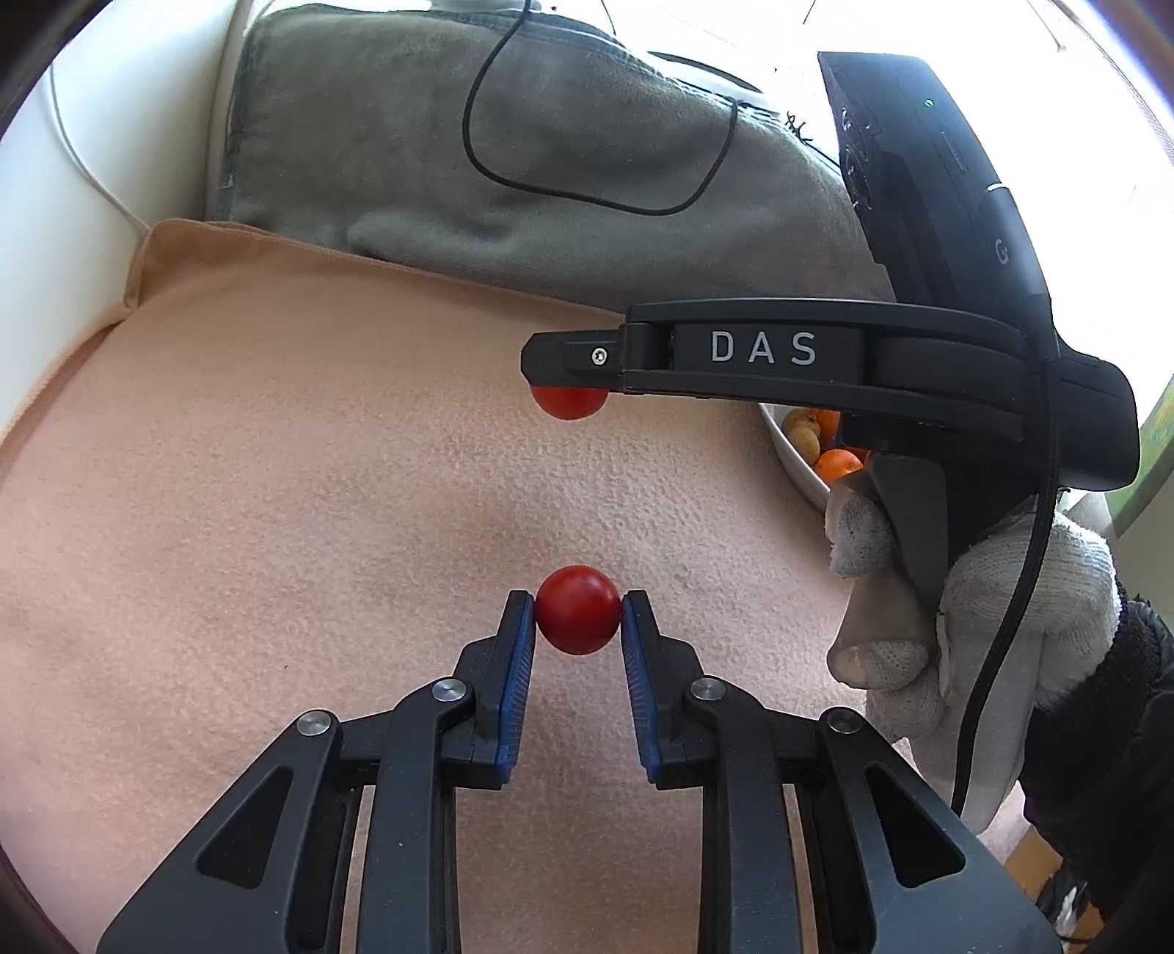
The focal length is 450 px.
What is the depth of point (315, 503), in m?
0.148
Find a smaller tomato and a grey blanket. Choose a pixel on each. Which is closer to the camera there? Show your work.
Smaller tomato: at (560, 402), depth ~ 16.1 cm
Grey blanket: at (344, 150), depth ~ 20.3 cm
Compare the depths: 16.1 < 20.3
Closer: smaller tomato
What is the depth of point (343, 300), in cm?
23.2
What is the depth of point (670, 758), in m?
0.066
